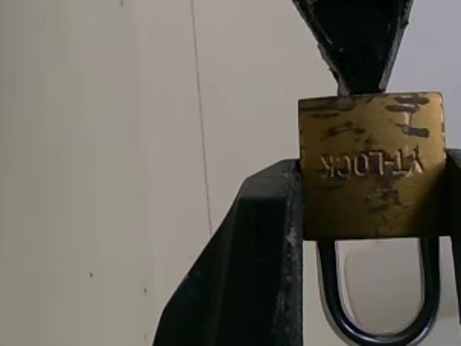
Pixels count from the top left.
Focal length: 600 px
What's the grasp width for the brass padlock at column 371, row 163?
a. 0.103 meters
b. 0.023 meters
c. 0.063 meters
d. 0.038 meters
b
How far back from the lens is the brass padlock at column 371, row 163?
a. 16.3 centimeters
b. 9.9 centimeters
b
